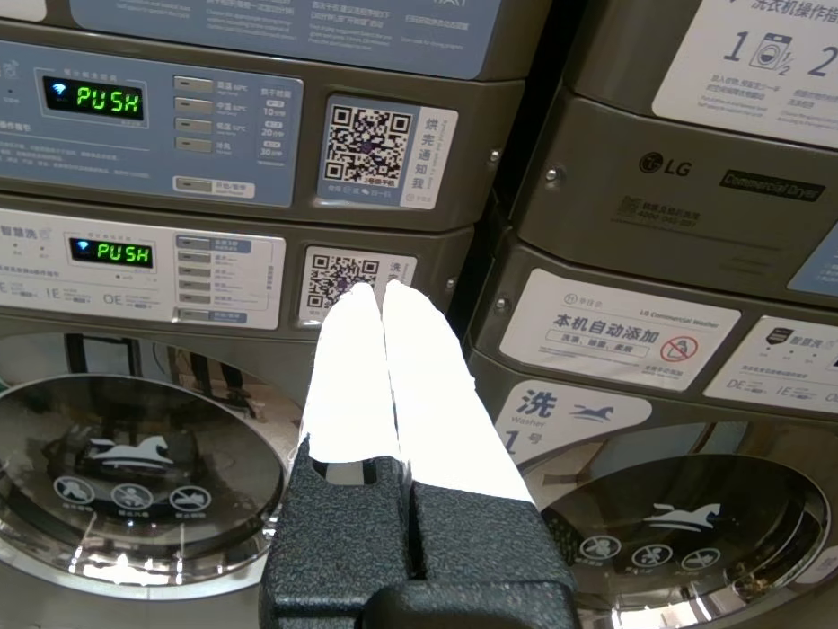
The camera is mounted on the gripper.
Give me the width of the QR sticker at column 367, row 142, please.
6.3 centimetres
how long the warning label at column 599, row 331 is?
19.7 centimetres
